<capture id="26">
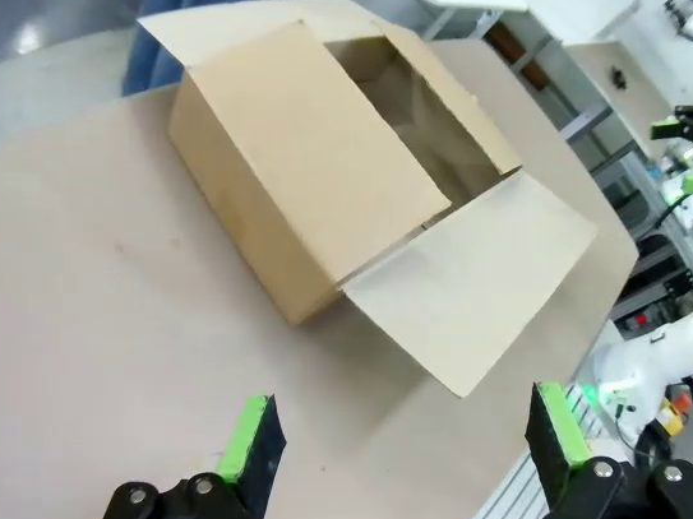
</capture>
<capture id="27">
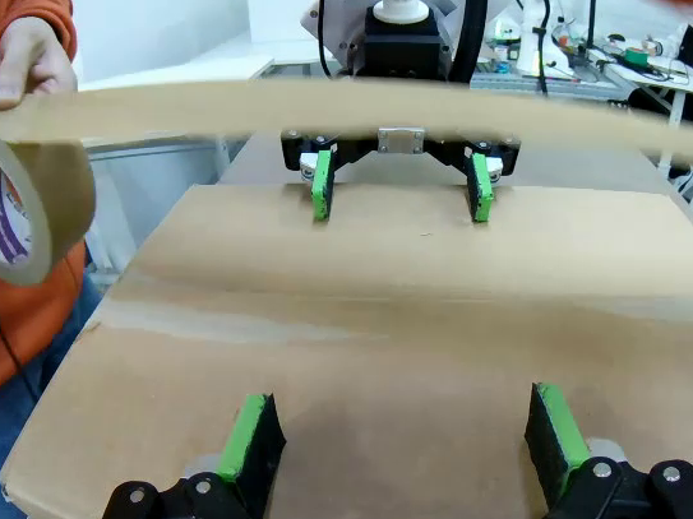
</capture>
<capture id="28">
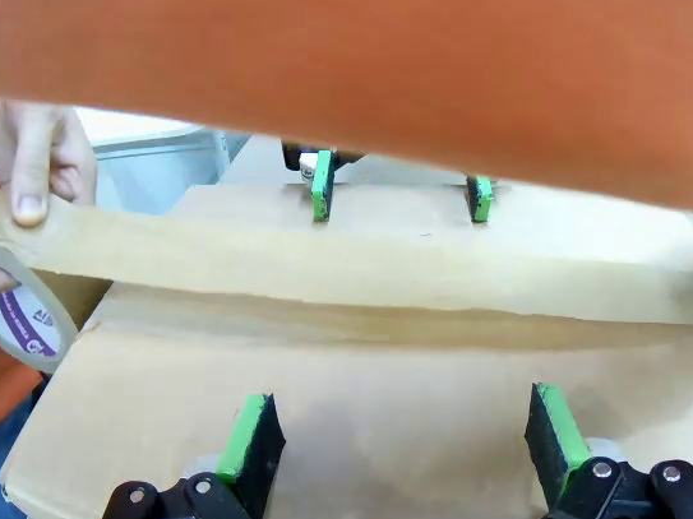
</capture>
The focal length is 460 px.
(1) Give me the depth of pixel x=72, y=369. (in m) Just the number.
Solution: 0.169
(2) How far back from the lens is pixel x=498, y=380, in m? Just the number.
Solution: 0.155
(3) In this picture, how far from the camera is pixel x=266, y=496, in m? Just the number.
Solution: 0.114
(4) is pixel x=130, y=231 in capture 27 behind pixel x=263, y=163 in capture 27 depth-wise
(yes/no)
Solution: Yes.
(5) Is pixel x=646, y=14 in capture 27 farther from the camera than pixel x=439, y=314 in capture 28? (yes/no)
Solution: Yes.
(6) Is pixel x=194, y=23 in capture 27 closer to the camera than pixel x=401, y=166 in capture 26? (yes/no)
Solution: No.
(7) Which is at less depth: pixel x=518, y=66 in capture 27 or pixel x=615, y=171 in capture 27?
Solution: pixel x=615, y=171 in capture 27
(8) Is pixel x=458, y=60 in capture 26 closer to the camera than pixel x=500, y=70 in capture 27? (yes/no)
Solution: Yes.
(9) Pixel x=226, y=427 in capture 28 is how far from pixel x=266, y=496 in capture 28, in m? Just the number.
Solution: 0.039
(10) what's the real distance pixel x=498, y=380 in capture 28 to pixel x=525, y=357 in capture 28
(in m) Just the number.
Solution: 0.016
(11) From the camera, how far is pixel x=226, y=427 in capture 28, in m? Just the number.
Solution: 0.147
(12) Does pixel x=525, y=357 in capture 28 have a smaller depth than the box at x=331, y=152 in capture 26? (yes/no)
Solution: Yes.
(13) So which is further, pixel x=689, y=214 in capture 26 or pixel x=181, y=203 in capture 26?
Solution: pixel x=689, y=214 in capture 26
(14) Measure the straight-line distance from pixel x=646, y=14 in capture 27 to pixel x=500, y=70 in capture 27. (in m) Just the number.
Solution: 1.880
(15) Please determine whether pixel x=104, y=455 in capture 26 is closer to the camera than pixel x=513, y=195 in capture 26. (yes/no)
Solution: Yes.
